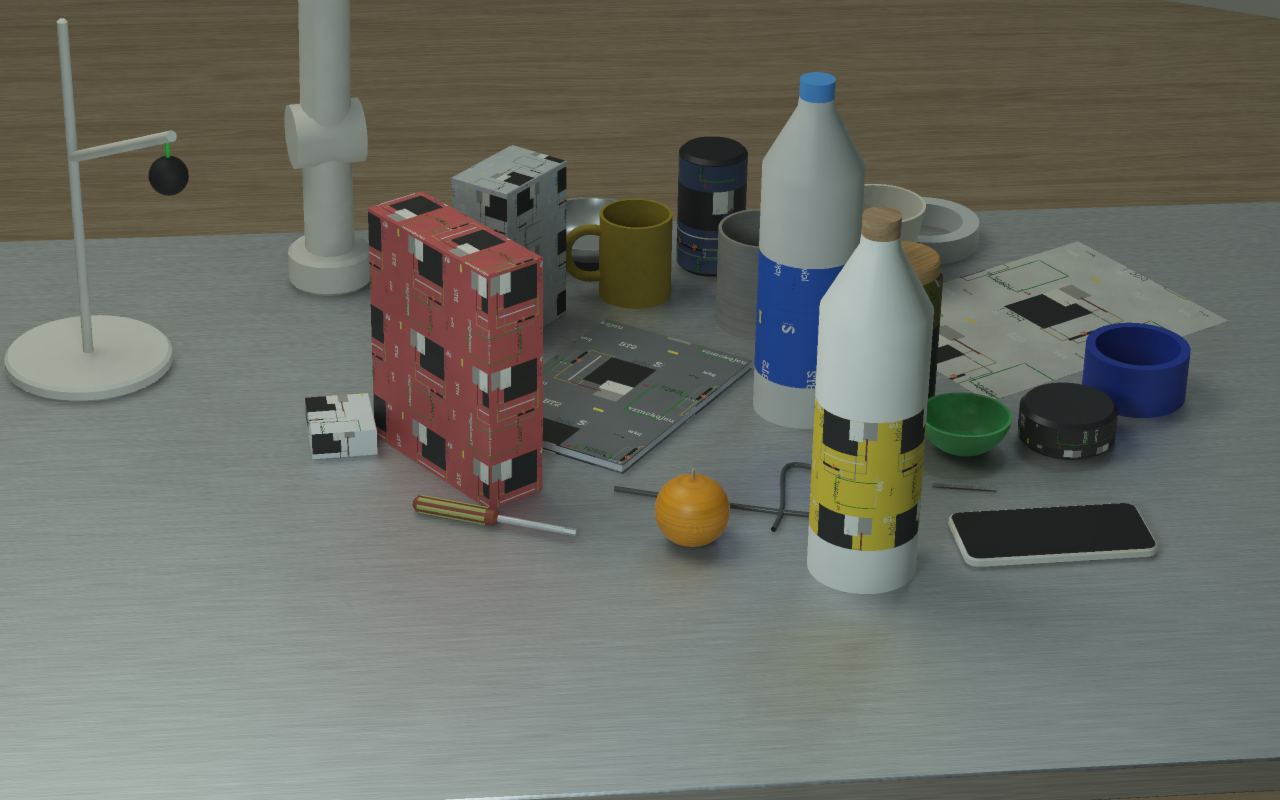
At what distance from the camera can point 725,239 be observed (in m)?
2.738

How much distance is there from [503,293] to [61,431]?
45.1cm

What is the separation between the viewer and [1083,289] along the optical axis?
2869mm

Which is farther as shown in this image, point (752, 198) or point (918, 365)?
point (752, 198)

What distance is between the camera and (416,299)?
8.106 ft

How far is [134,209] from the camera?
491.0 centimetres

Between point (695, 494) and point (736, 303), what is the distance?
0.389 m

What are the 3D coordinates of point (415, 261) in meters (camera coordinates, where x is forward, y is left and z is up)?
(2.454, 0.185, 0.114)

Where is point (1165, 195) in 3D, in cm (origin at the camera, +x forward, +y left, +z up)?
(502.6, -88.5, 34.4)

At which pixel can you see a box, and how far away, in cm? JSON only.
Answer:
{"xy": [341, 426], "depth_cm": 255.1}

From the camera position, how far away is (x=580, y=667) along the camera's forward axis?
7.462ft

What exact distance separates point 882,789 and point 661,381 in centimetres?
61.2

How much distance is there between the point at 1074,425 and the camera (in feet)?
8.385

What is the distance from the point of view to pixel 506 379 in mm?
2434

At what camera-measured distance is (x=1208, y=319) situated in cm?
281.6

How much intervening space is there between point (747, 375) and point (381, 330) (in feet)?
1.188

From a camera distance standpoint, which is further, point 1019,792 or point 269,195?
point 269,195

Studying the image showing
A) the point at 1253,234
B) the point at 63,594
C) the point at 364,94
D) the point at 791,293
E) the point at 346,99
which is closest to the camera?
the point at 63,594
